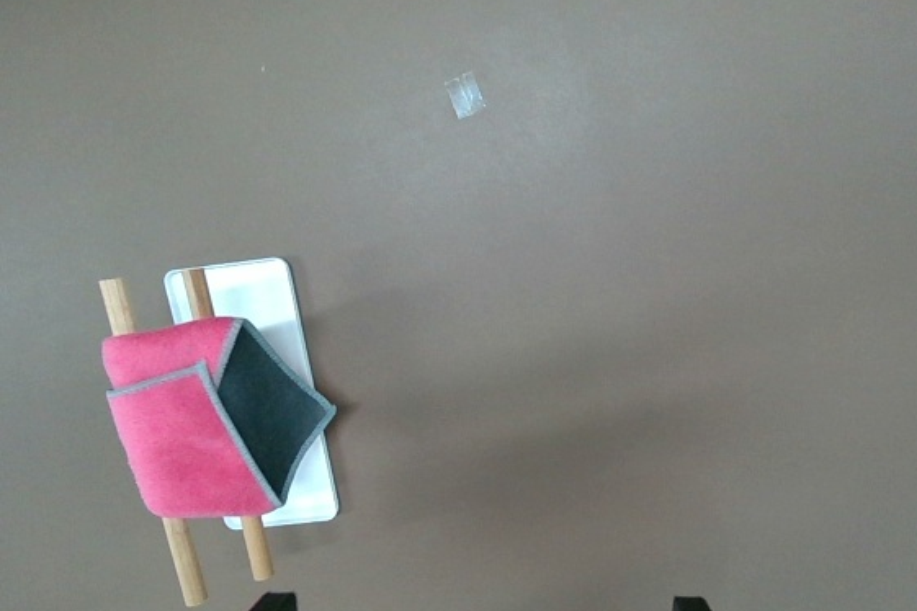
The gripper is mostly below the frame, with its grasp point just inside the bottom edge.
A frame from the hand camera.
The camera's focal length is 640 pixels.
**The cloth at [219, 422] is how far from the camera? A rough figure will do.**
0.44m.

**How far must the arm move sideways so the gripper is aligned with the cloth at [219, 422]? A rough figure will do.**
Left 0.21m.

